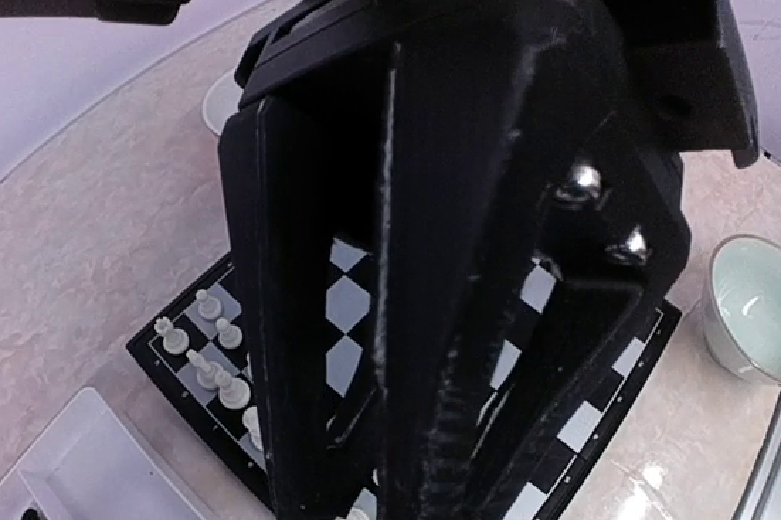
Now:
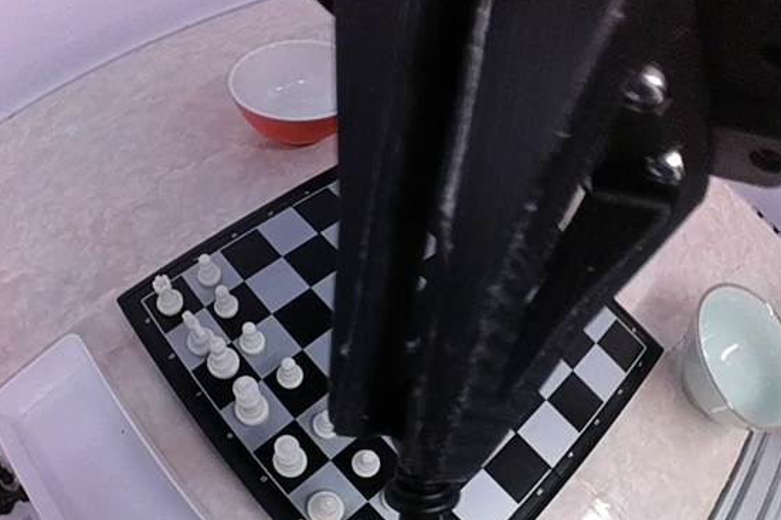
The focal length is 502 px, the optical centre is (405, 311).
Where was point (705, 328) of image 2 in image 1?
[721, 284]
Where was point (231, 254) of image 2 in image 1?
[229, 284]
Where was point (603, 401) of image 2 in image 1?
[623, 377]
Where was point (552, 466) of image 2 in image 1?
[577, 452]
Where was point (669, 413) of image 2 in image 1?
[695, 377]
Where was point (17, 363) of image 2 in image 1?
[42, 421]
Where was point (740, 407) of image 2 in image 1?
[767, 364]
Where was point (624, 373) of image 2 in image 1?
[642, 344]
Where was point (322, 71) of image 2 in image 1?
hidden
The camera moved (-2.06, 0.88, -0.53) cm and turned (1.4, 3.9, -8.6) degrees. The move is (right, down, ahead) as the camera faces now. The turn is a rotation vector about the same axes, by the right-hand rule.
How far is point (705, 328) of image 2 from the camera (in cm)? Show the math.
In image 1: (721, 284)
Lens distortion: too large to triangulate
Depth ≈ 33.1 cm
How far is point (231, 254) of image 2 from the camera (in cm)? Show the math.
In image 1: (229, 284)
Lens distortion: too large to triangulate
Depth ≈ 32.7 cm
